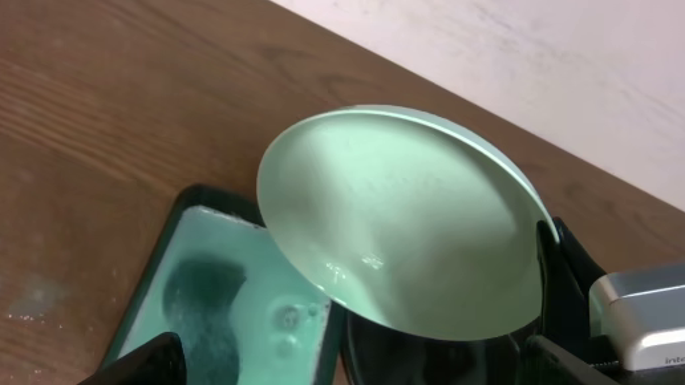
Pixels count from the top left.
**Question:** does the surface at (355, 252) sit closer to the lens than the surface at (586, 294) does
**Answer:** No.

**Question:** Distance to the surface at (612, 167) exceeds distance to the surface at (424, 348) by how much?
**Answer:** 29.1 centimeters.

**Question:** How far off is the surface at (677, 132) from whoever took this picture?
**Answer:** 67.2 centimeters.

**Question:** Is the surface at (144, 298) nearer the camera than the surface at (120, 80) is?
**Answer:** Yes.

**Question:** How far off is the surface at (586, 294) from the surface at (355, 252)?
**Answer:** 17.2 centimeters.

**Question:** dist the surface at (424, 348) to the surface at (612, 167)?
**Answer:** 53.6 centimeters.

